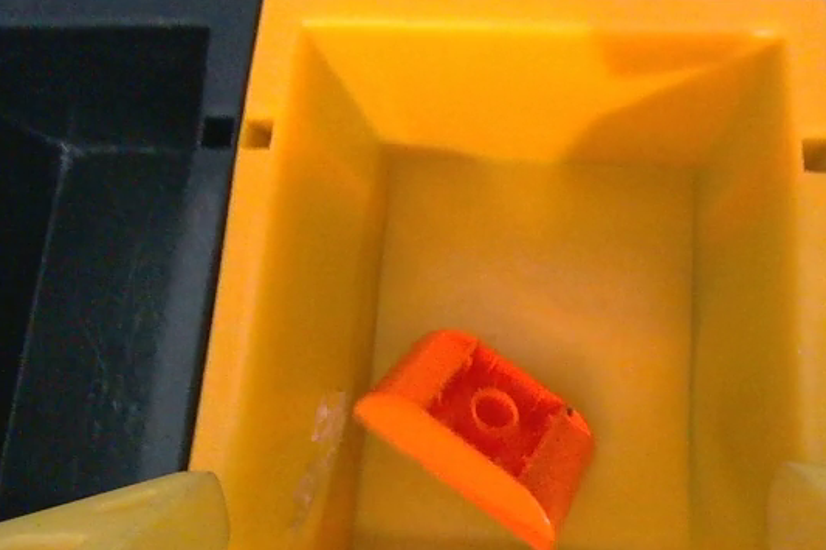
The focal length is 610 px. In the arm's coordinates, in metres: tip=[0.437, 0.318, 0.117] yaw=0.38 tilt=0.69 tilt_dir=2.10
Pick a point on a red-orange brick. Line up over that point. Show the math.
Red-orange brick: at (481, 431)
Where the gripper would land: (521, 469)
Offset right in the picture ≈ -0.011 m
Offset up in the picture ≈ 0.009 m
Picture right, in the arm's axes = (cos(yaw), sin(yaw)) = (cos(0.38), sin(0.38)) = (0.929, 0.371)
Picture up, in the arm's axes = (-sin(yaw), cos(yaw)) = (-0.371, 0.929)
Move = offset right × picture right + offset up × picture up = -0.011 × (0.929, 0.371) + 0.009 × (-0.371, 0.929) = (-0.014, 0.004) m
Goal = tip + move = (0.437, 0.318) + (-0.014, 0.004) = (0.423, 0.322) m
Distance to move = √((-0.014)² + 0.004²) = 0.015 m
Already lined up (within 0.02 m)? 0.015 < 0.02, so yes
